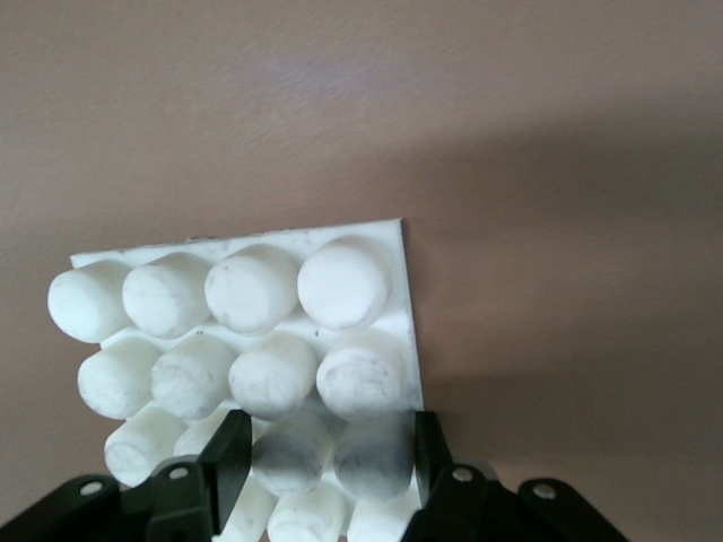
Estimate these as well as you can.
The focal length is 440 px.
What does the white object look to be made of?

It looks like foam or soft rubber, though the photo alone doesn't confirm it.

Find how much deeper the spot at x=588, y=498 is than the spot at x=547, y=523 in this image. (Unit: inches)

2.4 in

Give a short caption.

Black gripper at a white knobbly block

what depth is the spot at x=11, y=364 at
(Unit: inches)

7.8 in

distance camera the spot @ x=242, y=243
(Unit: inches)

5.8 in

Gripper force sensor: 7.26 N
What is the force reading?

The gripper force sensor reads 7.26 N.

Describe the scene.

A white object with rows of rounded, stubby pegs on a flat square base sits against a plain brown surface. Some of the pegs have grey smudges. Two black gripper fingers reach in from the bottom of the view, and soft shadows fall on the right.

What's the camera depth reading for the spot at x=472, y=69 in inches?

4.8 in

